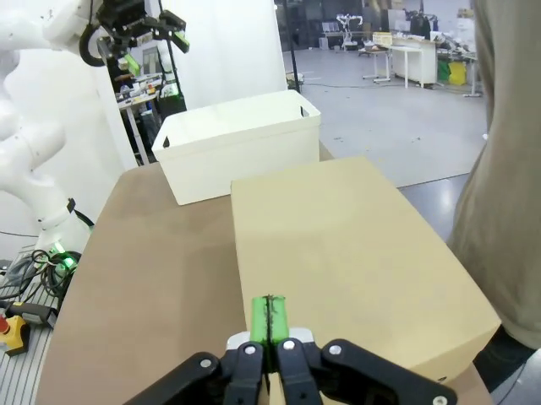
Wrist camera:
Looking at pixel 445,192 and pixel 32,146, the camera sits closer to pixel 32,146.
Depth comparison of pixel 36,132 and pixel 500,267: the farther is pixel 36,132.
From the viewpoint of this photo, pixel 335,199 is 39 centimeters away.
Straight-line distance, pixel 36,132 to pixel 445,192: 249 centimeters.
Of pixel 271,288 and pixel 216,47, the shallower in depth is pixel 271,288.
